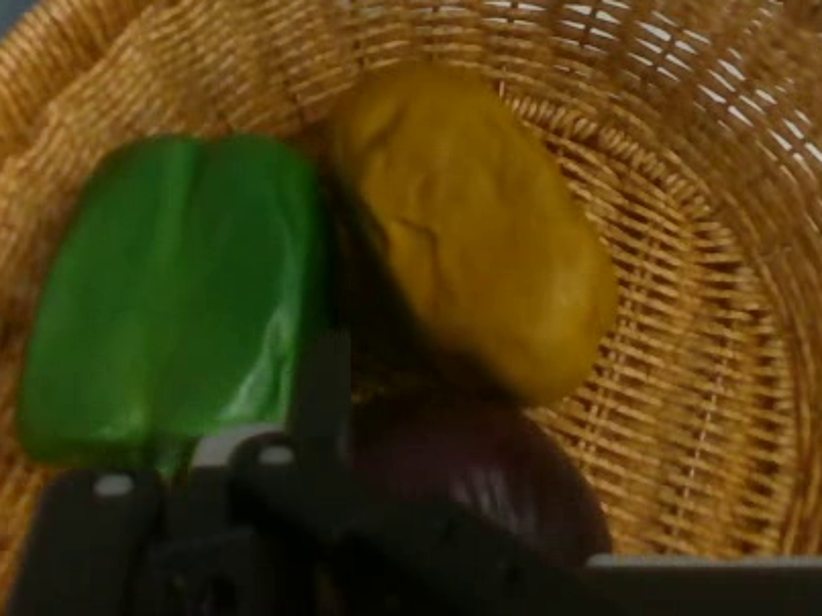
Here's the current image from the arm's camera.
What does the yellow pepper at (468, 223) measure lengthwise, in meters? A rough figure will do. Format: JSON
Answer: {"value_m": 0.09}
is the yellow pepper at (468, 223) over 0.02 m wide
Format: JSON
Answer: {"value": true}
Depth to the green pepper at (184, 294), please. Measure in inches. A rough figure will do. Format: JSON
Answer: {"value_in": 11}
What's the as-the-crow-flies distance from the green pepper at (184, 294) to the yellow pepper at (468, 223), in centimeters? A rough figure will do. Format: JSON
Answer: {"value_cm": 7}
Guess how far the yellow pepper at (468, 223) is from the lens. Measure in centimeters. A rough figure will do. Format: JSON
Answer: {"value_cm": 29}
